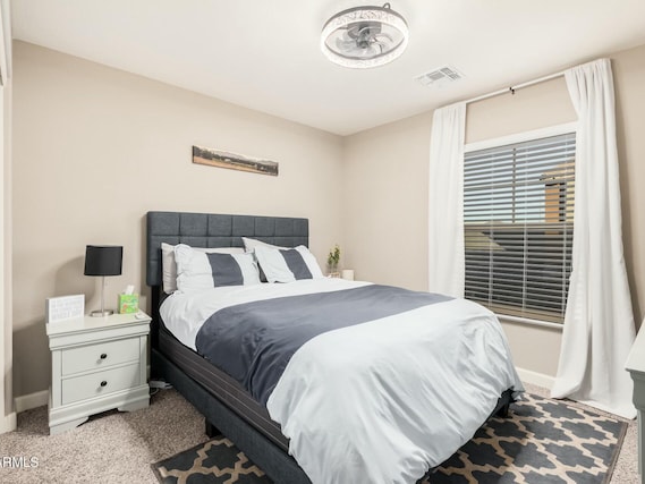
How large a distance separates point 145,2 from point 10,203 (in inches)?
60.4

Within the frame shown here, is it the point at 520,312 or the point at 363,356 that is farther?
the point at 520,312

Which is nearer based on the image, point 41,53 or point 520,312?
point 41,53

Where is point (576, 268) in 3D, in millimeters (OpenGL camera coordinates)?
(2013, -207, -2782)

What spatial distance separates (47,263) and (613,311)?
423 centimetres

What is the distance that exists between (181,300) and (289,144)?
7.67ft

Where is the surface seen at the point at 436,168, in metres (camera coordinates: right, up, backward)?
(1.20, 0.77, -3.67)

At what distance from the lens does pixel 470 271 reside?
352 centimetres

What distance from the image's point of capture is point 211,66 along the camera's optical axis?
2.86 metres

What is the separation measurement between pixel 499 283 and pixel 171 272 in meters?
2.98

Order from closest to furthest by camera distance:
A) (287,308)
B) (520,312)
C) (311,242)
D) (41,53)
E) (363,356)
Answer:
(363,356)
(287,308)
(41,53)
(520,312)
(311,242)

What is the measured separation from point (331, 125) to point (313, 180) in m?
0.72

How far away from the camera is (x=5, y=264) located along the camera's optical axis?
7.24 feet

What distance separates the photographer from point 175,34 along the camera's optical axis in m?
2.42

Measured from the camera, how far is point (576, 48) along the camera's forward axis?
2.57 metres

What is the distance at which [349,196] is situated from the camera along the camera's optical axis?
4.71 metres

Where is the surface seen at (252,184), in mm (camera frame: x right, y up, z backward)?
(-768, 631, -3809)

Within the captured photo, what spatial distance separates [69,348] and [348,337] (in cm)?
185

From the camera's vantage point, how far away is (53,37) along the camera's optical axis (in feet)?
8.12

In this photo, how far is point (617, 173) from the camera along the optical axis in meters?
2.59

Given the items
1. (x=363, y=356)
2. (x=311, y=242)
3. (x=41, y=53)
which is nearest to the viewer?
(x=363, y=356)

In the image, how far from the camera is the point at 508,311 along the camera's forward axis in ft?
10.8

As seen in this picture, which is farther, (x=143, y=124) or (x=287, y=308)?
(x=143, y=124)
